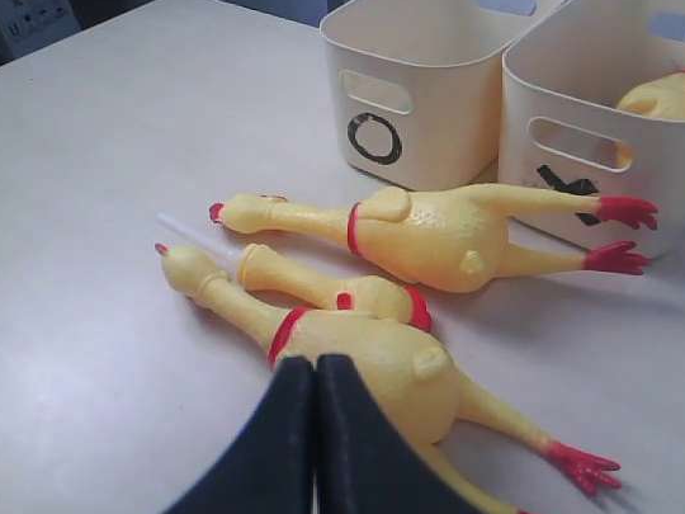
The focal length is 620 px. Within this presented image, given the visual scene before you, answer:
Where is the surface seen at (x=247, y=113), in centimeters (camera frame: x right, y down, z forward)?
(-11.7, -17.8, 76.5)

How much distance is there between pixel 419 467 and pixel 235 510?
2.4 centimetres

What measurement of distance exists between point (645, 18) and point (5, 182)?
69.6 cm

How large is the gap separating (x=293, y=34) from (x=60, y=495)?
717mm

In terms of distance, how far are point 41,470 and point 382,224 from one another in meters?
0.301

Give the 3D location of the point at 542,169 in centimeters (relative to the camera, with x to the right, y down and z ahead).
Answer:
(16.4, -7.2, 52.0)

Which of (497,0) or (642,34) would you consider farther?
(497,0)

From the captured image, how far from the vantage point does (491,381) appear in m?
0.458

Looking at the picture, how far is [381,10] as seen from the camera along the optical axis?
2.164 feet

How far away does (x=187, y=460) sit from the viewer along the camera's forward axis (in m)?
0.427

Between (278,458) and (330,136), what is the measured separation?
0.653 m

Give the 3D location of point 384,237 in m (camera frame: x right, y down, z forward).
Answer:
(0.034, -0.015, 0.497)

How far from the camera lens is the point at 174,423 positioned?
44.8 cm

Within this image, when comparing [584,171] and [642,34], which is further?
[642,34]

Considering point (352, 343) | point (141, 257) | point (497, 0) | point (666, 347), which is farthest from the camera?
point (497, 0)

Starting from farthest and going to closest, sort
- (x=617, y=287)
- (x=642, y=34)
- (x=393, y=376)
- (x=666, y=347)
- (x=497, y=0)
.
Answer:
(x=497, y=0)
(x=642, y=34)
(x=617, y=287)
(x=666, y=347)
(x=393, y=376)

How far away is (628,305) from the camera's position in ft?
1.649

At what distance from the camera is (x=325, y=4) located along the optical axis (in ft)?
4.498

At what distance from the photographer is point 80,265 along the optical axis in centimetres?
57.8

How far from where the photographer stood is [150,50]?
36.38 inches

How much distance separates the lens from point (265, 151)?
0.700 metres

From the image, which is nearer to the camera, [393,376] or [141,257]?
[393,376]

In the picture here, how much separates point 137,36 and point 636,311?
82.2 cm
